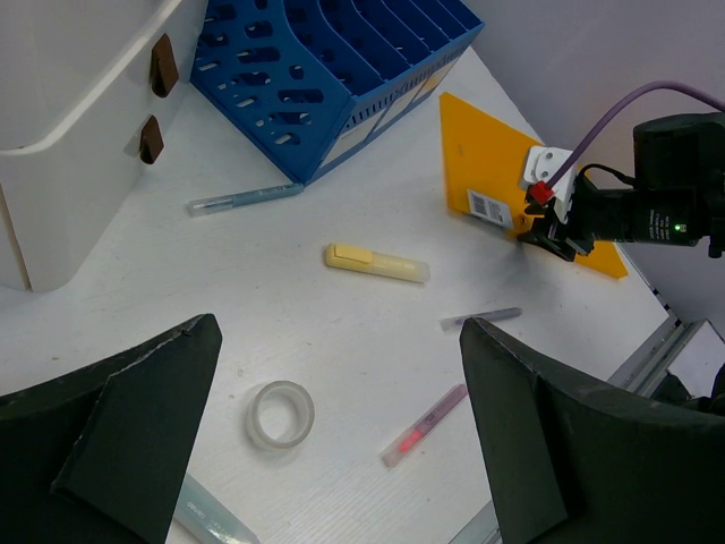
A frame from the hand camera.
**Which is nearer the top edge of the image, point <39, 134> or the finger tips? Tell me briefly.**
Point <39, 134> is nearer the top of the image than the finger tips.

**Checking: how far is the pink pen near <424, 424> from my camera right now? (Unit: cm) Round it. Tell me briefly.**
The pink pen near <424, 424> is at a depth of 40 centimeters.

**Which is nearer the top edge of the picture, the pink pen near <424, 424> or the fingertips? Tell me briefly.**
The fingertips are nearer the top of the picture than the pink pen near <424, 424>.

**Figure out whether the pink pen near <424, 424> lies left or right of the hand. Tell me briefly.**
The pink pen near <424, 424> is positioned to the gripper's right.

